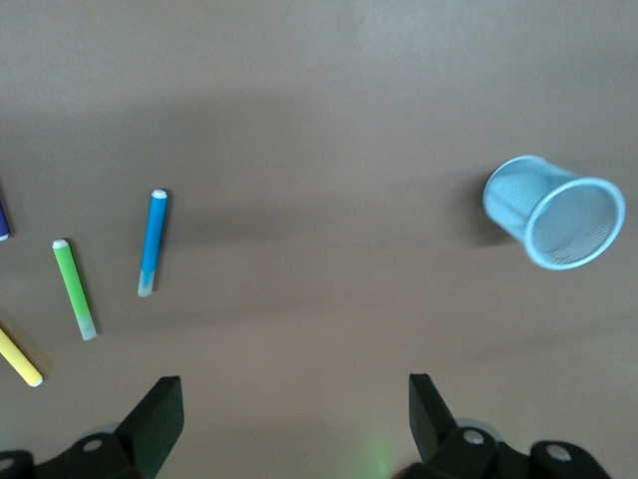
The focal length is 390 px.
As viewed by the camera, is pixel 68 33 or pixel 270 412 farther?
pixel 270 412

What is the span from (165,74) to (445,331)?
0.446 meters

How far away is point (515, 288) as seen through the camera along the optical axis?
490mm

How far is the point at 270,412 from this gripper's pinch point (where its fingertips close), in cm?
44.1

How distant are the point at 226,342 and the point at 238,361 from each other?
0.035m

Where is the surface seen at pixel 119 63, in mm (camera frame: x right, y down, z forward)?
(-192, -169, 364)

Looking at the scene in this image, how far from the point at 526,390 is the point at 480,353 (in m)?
0.111

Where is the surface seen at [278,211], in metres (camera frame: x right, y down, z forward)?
(-0.048, -0.034, 0.432)

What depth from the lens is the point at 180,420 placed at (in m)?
0.149

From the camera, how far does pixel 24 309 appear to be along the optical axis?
0.466 meters

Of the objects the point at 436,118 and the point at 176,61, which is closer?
the point at 176,61

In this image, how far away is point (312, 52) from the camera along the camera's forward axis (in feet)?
1.209

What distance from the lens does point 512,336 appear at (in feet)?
1.714

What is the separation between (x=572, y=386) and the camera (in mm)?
566

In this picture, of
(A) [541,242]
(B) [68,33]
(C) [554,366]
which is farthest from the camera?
(C) [554,366]

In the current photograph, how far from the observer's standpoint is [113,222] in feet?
1.401

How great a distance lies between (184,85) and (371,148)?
197 millimetres

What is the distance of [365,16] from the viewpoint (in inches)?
14.10

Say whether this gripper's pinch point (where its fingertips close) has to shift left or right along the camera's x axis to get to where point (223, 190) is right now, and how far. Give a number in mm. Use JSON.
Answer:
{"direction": "left", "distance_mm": 95}

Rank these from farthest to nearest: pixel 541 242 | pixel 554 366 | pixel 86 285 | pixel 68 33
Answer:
1. pixel 554 366
2. pixel 86 285
3. pixel 541 242
4. pixel 68 33

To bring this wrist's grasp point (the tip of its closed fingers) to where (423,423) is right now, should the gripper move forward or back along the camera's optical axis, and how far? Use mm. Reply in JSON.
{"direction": "back", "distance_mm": 36}

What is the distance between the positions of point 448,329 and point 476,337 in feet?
0.142

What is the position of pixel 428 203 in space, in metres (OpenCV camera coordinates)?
(0.121, -0.043, 0.437)

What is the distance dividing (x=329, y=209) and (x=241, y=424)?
14.00 inches

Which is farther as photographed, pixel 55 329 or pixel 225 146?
pixel 55 329

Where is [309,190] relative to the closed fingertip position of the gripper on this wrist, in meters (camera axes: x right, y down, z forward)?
(-0.002, -0.116, 0.260)

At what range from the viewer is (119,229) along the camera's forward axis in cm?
43.1
